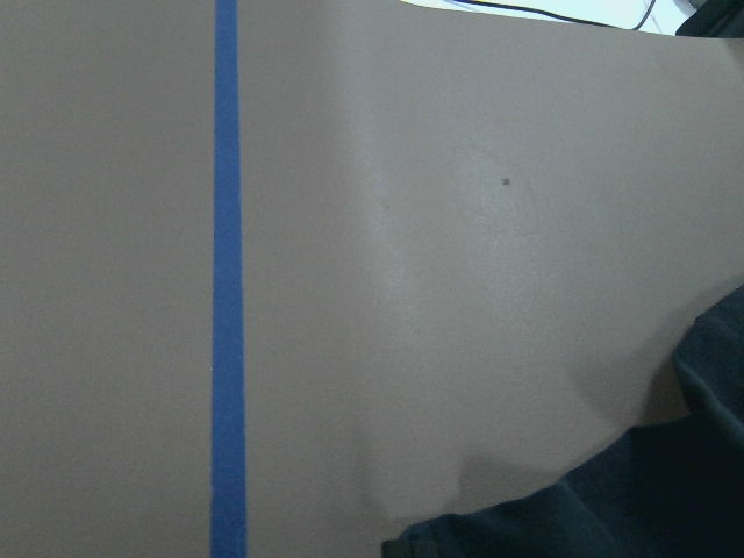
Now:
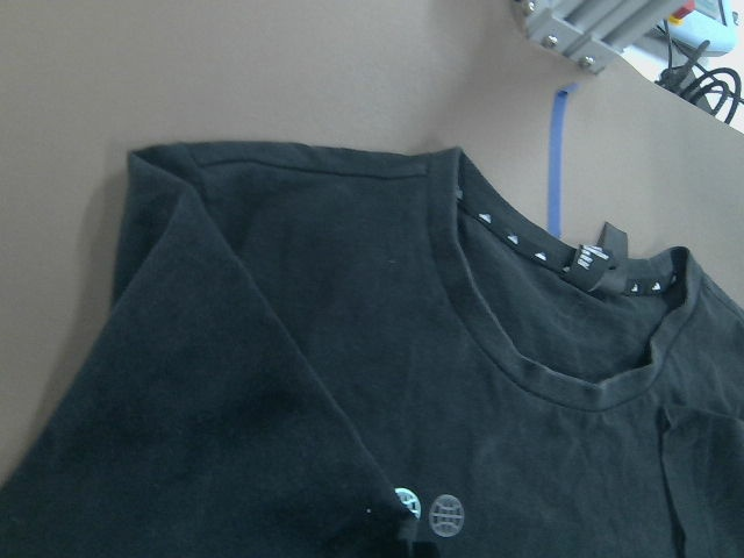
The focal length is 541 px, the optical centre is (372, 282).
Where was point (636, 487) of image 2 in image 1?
out of view
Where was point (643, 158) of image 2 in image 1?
out of view
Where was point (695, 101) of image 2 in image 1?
out of view
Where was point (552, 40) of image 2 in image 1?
out of view
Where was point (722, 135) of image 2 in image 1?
out of view
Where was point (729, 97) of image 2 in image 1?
out of view
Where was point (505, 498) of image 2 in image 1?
out of view
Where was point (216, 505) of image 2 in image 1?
out of view
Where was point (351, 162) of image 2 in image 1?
out of view
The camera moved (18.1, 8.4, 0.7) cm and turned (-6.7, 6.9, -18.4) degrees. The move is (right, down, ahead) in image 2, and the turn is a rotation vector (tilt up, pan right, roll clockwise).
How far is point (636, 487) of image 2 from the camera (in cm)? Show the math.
Match in image 1: out of view, so can't triangulate
Estimated depth ≈ 29.2 cm
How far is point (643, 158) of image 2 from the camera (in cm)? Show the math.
Match in image 1: out of view, so can't triangulate
Estimated depth ≈ 38.0 cm
